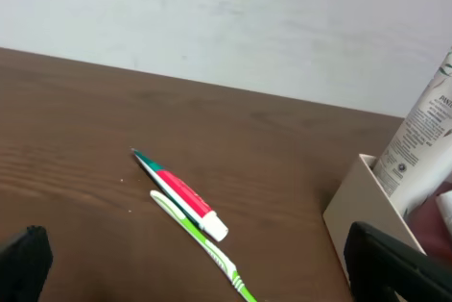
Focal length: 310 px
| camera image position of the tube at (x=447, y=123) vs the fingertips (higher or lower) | Higher. |
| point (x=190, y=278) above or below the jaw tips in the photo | Below. |
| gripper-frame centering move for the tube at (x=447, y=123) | 207 mm right and 33 mm down. |
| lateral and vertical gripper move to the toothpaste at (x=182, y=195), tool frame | 8 mm left and 131 mm down. |
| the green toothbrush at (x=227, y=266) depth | 273 mm. |
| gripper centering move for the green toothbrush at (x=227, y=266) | 33 mm right and 157 mm down. |
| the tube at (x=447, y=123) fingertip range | 261 mm. |
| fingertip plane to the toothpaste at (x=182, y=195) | 188 mm. |
